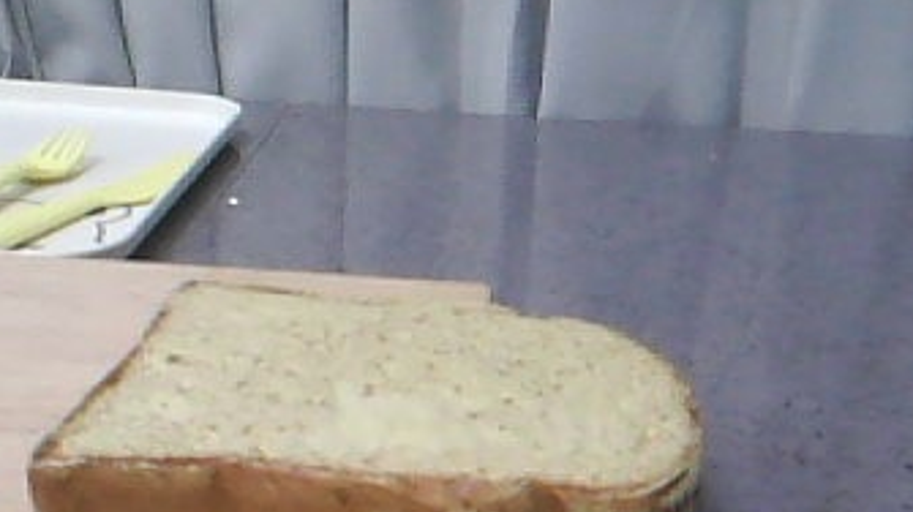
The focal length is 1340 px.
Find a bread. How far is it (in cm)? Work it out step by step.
Location: (418, 431)
Edge pixels: (79, 404), (699, 454)
Size in the image = sqrt((699 - 79)^2 + (454 - 404)^2) = 622 px
Physical size ≈ 13.8 cm
Depth = focal length * physical size / size in the image = 1340 * 13.8 / 622 = 29.7 cm
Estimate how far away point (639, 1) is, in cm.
72.6
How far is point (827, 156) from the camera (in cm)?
69.6
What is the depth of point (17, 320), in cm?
39.4
